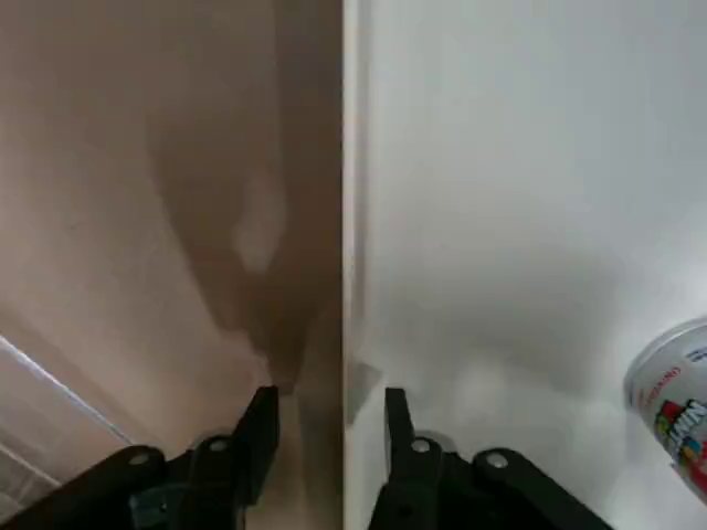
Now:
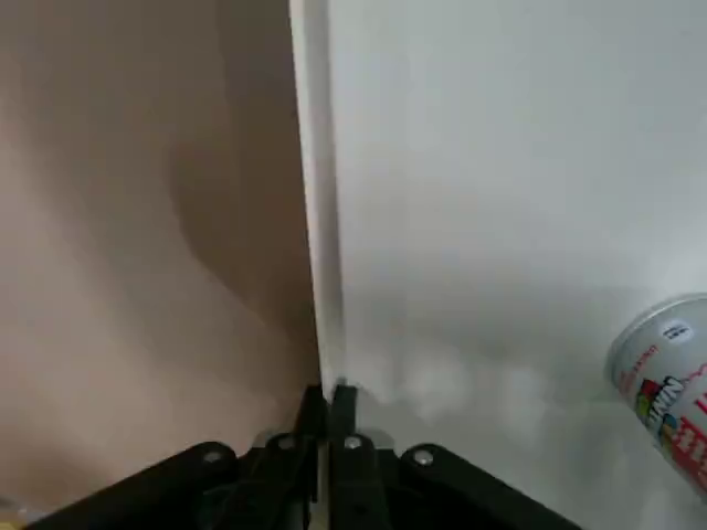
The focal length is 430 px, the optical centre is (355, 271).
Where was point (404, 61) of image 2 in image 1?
out of view
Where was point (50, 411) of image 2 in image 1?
hidden
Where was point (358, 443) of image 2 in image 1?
on the gripper
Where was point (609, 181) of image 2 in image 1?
out of view
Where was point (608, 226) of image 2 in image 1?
out of view
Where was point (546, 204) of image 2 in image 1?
out of view
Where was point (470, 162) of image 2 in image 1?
out of view
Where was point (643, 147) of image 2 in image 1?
out of view
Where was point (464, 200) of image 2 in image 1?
out of view
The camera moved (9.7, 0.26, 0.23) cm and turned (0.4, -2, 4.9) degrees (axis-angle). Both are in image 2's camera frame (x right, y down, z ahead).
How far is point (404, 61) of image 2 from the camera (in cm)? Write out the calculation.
Match in image 1: out of view, so can't triangulate
Depth ≈ 12.1 cm
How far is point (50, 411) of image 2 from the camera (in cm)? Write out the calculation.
Match in image 1: hidden, so can't triangulate
Depth ≈ 17.2 cm
